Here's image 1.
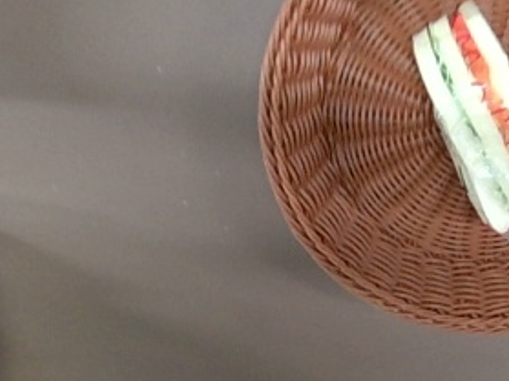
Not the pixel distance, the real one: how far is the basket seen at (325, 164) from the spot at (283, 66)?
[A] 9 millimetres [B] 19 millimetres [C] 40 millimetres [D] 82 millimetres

[D] 82 millimetres

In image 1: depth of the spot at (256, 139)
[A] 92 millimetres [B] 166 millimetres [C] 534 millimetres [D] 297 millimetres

[C] 534 millimetres

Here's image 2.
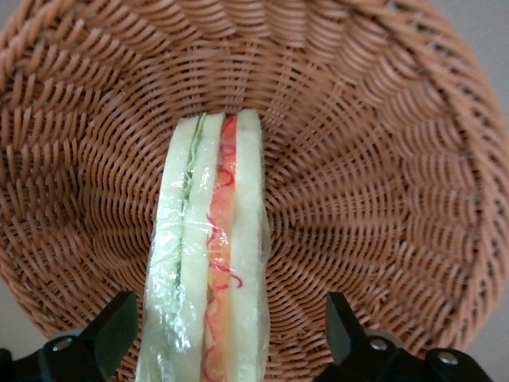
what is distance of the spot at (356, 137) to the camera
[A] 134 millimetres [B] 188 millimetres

[B] 188 millimetres

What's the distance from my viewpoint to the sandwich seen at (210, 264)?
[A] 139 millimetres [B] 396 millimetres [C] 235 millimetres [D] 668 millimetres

[A] 139 millimetres

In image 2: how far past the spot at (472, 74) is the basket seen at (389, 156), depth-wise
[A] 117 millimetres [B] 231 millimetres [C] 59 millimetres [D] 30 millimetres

[C] 59 millimetres

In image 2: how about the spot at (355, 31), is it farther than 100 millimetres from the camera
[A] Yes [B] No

[A] Yes

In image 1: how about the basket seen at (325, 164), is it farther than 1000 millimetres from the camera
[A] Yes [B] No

[B] No

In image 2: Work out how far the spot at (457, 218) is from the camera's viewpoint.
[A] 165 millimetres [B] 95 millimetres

[A] 165 millimetres

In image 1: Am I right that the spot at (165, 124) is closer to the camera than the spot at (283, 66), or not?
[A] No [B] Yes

[A] No

